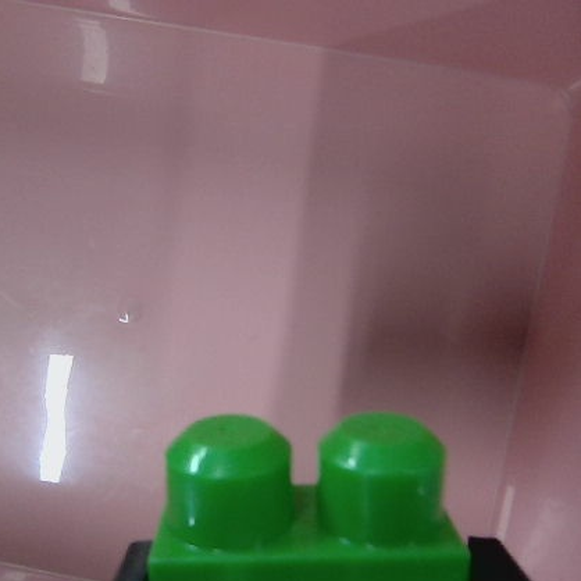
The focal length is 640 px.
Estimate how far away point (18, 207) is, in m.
0.254
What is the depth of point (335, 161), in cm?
24.6
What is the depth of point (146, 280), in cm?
25.2
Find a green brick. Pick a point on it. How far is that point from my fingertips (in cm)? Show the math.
Where the fingertips would meet: at (313, 570), depth ≈ 16.0 cm
Green brick: at (342, 570), depth ≈ 13.2 cm
Ahead = object depth - fingertip depth = 13.2 - 16.0 = -2.8 cm
Right of the fingertips ≈ 0.4 cm
Down from the fingertips ≈ -1.1 cm
Distance = √(ahead² + right² + down²) = √((-2.8)² + 0.4² + (-1.1)²) = 3.0 cm
